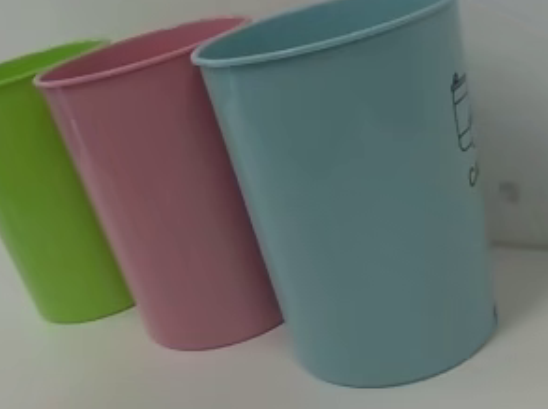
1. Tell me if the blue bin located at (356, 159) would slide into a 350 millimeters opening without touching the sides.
yes
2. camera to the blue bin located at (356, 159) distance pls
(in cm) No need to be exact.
41 centimeters
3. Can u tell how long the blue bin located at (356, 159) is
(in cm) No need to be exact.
27 centimeters
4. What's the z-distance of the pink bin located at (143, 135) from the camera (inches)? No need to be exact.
20 inches
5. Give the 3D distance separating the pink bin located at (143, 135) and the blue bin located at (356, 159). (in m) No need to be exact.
0.17 meters
